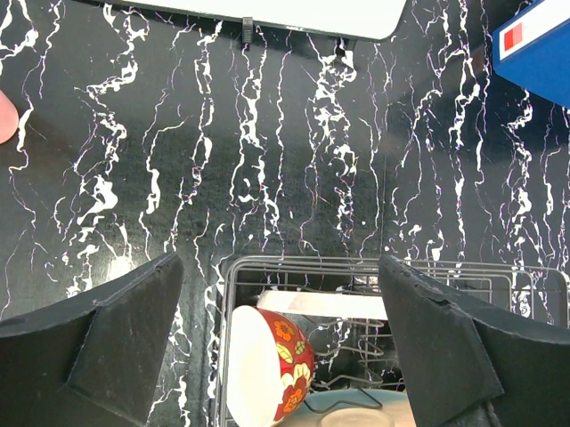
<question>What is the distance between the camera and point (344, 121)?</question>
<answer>Approximately 47.6 cm.</answer>
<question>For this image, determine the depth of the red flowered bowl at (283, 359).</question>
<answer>Estimated at 29.7 cm.</answer>
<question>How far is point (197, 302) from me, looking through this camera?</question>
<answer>Estimated at 40.6 cm.</answer>
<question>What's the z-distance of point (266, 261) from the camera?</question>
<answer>It's 43.1 cm away.</answer>
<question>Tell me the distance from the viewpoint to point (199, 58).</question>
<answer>Roughly 43.1 cm from the viewpoint.</answer>
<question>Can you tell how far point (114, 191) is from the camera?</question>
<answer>Somewhere near 39.2 cm.</answer>
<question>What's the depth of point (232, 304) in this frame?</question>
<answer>Maybe 41.0 cm.</answer>
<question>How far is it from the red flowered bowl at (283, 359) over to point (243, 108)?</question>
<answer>The distance is about 30.2 cm.</answer>
